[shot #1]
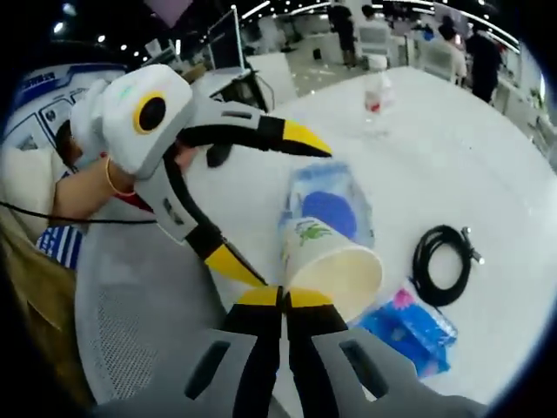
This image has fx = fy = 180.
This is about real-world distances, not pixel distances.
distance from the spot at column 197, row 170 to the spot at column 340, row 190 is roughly 37 centimeters
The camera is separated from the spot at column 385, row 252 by 21 centimeters.
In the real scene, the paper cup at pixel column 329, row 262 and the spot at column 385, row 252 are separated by 16 centimeters, point to point.
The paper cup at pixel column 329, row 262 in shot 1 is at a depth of 10 centimeters.
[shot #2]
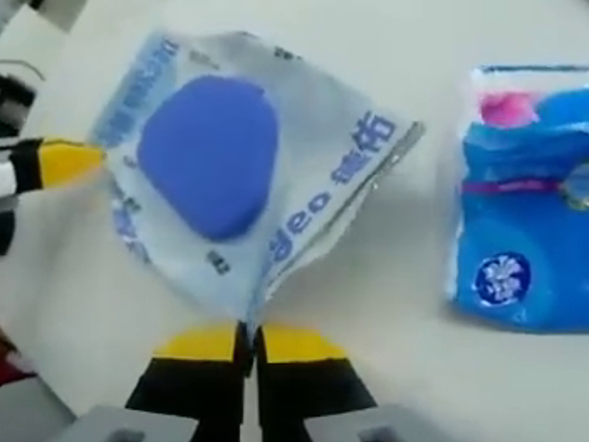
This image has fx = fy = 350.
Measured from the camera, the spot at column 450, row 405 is 11 centimeters away.
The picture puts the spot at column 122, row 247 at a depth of 21 centimeters.
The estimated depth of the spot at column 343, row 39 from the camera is 18 centimeters.
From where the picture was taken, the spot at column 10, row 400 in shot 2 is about 19 centimeters away.
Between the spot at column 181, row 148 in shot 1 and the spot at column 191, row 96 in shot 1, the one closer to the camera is the spot at column 191, row 96 in shot 1.
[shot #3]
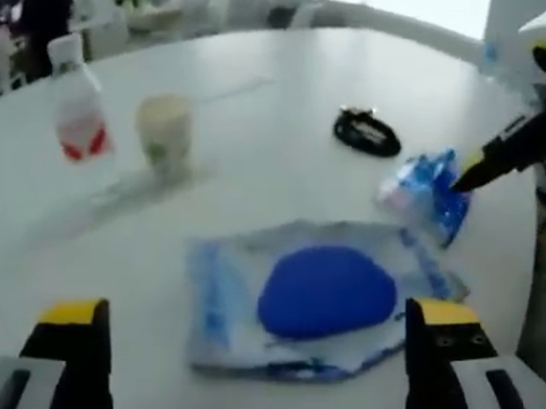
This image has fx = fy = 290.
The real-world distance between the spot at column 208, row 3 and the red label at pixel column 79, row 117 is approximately 266 centimeters.
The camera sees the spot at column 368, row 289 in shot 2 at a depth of 14 centimeters.
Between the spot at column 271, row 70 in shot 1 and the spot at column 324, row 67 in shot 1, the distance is 229 centimeters.
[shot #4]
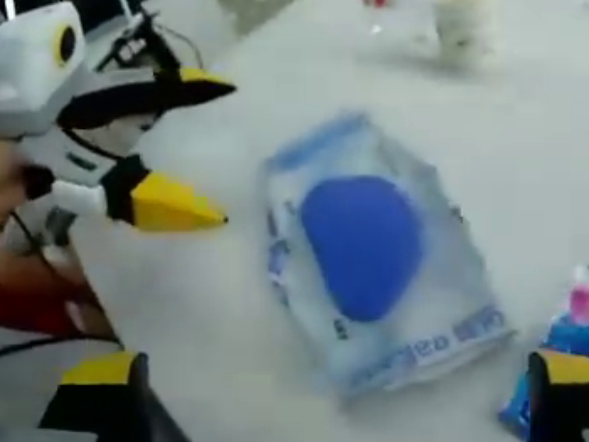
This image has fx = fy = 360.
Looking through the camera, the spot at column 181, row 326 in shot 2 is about 17 centimeters away.
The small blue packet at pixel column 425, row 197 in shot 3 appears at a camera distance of 25 centimeters.
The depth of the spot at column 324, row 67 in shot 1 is 303 centimeters.
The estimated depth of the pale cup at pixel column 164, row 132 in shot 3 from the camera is 26 centimeters.
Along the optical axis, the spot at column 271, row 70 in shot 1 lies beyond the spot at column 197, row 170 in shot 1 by 114 centimeters.
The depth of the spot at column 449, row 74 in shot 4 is 30 centimeters.
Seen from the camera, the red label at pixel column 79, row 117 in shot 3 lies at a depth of 20 centimeters.
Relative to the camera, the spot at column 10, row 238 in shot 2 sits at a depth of 31 centimeters.
